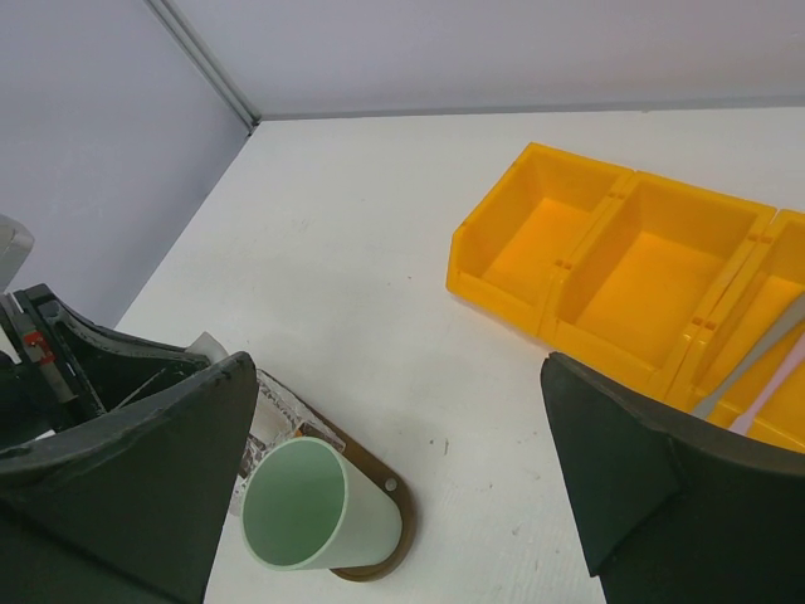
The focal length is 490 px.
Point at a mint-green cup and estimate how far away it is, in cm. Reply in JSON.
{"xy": [315, 515], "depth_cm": 40.9}
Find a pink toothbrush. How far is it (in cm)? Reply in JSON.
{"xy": [738, 422], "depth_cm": 34.8}
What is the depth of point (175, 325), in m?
0.732
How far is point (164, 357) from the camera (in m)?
0.334
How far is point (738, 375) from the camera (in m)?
0.375
